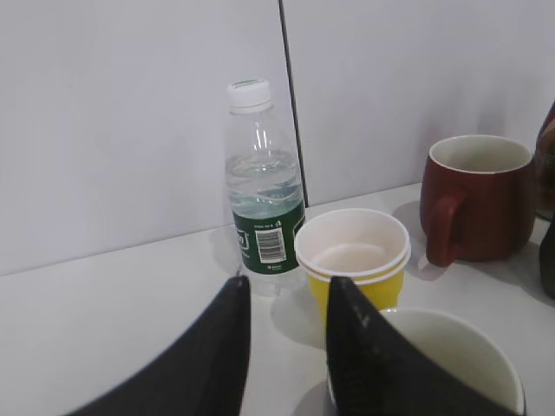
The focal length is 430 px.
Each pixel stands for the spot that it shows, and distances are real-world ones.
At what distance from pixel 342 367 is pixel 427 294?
26.1 centimetres

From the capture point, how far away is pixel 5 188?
0.40 meters

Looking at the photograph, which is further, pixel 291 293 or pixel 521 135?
pixel 521 135

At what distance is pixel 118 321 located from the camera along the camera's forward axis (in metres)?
0.35

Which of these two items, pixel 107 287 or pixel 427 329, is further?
pixel 107 287

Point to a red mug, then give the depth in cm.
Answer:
(477,195), 32.4 cm

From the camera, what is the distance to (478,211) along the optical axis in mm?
329

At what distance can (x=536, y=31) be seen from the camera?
449 mm

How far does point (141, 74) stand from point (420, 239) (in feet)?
0.96

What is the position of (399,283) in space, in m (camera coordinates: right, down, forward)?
(0.074, 0.056, 0.261)

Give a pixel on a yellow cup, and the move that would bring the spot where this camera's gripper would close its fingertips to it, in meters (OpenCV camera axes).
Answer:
[357, 261], offset (0.053, 0.012, 0.176)

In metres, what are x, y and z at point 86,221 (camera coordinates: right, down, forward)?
(-0.193, 0.029, 0.432)

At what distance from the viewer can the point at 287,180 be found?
0.32m

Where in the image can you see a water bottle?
(261, 204)

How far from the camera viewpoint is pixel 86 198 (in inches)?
16.62

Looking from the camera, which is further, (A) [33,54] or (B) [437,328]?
(A) [33,54]

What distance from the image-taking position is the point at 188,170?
432mm

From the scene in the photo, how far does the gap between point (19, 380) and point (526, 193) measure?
401mm

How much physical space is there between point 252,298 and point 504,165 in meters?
0.24

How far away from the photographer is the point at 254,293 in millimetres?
360
